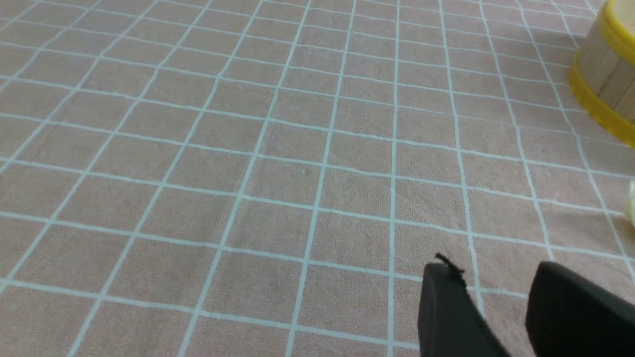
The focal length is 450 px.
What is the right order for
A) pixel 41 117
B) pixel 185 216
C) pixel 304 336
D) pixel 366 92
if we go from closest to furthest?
pixel 304 336, pixel 185 216, pixel 41 117, pixel 366 92

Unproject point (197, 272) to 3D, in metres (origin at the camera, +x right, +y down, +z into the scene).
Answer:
(-0.065, 0.047, 0.239)

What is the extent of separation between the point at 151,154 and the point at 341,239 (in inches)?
5.47

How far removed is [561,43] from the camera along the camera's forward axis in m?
0.48

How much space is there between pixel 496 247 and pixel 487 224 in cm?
1.8

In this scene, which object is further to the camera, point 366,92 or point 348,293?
point 366,92

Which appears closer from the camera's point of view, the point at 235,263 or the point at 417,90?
the point at 235,263

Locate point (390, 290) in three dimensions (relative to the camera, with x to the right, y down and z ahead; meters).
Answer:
(0.038, 0.058, 0.245)

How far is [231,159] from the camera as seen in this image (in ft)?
1.00

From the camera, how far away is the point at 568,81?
1.393 feet

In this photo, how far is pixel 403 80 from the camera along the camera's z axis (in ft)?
1.33

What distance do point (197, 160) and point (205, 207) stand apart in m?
0.04

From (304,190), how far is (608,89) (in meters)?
0.27

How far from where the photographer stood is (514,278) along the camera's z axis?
26.1 cm

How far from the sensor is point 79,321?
212 millimetres

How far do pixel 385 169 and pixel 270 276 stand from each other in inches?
4.71

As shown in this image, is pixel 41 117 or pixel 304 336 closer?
pixel 304 336

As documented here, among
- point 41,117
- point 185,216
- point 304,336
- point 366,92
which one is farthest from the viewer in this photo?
point 366,92

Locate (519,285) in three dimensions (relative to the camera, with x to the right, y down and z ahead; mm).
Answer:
(113, 58, 258)

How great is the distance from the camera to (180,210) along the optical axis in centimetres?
26.7

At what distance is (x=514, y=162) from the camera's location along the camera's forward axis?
338 millimetres

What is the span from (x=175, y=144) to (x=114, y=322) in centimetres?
13.3

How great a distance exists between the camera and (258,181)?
11.51 inches
